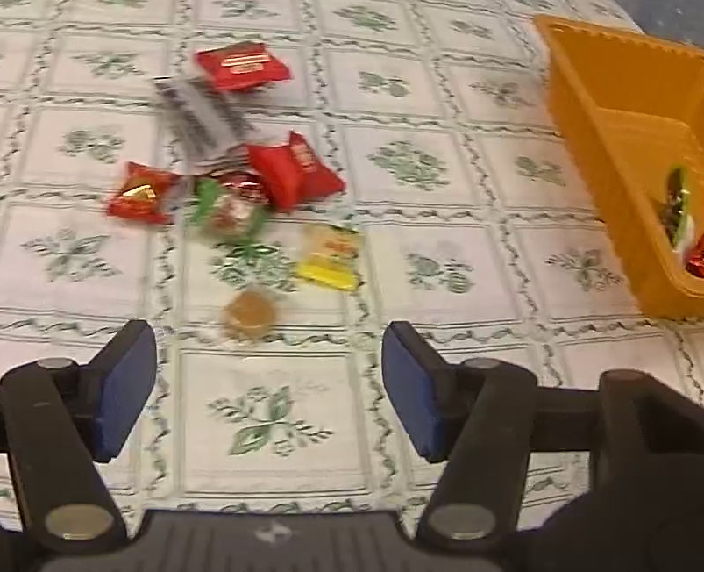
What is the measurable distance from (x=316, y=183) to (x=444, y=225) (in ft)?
0.270

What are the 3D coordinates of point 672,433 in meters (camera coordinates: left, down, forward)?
(-0.048, 0.023, 0.088)

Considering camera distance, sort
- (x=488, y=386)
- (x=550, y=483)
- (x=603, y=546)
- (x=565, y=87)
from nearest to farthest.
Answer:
(x=603, y=546) → (x=488, y=386) → (x=550, y=483) → (x=565, y=87)

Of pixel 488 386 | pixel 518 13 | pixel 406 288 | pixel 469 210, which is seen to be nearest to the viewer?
pixel 488 386

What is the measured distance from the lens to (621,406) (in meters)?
0.091

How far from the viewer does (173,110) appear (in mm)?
380

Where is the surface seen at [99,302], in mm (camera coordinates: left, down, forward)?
(125, 11, 310)

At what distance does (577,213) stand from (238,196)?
0.763 ft

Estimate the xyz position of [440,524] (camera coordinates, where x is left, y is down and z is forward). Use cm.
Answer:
(-1.0, 2.6, 6.7)

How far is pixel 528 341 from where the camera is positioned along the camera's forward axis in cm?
35.5

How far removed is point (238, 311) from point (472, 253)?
150mm

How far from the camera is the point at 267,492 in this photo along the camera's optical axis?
27.4cm

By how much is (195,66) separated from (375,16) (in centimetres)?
17.7

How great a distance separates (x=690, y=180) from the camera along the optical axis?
0.493m

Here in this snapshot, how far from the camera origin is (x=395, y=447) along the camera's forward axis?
0.986ft

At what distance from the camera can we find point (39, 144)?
0.361 metres

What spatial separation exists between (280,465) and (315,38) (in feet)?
1.122

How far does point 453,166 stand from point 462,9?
0.741 feet

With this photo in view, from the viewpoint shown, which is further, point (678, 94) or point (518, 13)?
point (518, 13)

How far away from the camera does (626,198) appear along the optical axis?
1.244ft

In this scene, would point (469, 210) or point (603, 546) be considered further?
point (469, 210)

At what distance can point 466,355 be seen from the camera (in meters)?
0.341

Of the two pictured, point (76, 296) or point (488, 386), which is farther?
point (76, 296)
